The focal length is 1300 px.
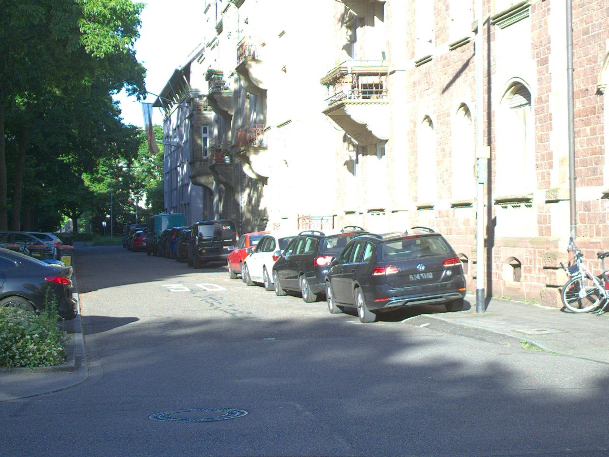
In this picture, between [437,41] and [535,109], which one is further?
[437,41]

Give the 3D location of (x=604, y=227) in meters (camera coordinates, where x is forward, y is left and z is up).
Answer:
(20.85, -4.79, 0.01)

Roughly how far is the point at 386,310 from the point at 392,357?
243 inches

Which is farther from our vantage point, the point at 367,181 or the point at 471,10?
the point at 367,181

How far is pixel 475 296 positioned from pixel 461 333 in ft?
19.4

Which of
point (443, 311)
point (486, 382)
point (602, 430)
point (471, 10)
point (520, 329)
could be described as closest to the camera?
point (602, 430)

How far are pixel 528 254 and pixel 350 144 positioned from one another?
17252 mm

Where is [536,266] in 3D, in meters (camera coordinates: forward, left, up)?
(23.22, -4.12, -0.67)

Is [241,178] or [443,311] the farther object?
[241,178]

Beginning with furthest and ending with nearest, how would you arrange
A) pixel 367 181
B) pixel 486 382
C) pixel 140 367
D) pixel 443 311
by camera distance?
pixel 367 181, pixel 443 311, pixel 140 367, pixel 486 382

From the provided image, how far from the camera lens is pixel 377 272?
2124 cm

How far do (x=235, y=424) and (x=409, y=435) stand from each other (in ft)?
4.92

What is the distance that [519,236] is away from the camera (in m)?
24.0

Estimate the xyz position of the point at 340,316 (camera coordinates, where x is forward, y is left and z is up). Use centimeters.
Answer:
(2279, -64, -152)

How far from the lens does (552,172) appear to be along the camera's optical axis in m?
22.4

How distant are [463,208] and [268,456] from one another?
20866 mm

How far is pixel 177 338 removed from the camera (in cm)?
1912

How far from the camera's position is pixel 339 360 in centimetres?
1486

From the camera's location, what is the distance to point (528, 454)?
8.14 m

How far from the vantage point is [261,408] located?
1042 centimetres

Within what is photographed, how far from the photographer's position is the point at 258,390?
12.0 meters

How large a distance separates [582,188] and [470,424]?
1300 cm

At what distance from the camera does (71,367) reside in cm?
1487
